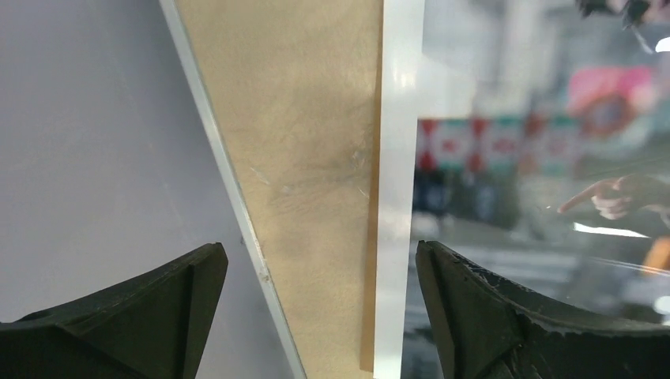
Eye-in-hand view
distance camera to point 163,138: 202 millimetres
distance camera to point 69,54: 157 millimetres
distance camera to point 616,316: 162 millimetres
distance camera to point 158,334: 94 millimetres
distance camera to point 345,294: 204 millimetres
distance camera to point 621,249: 150 millimetres
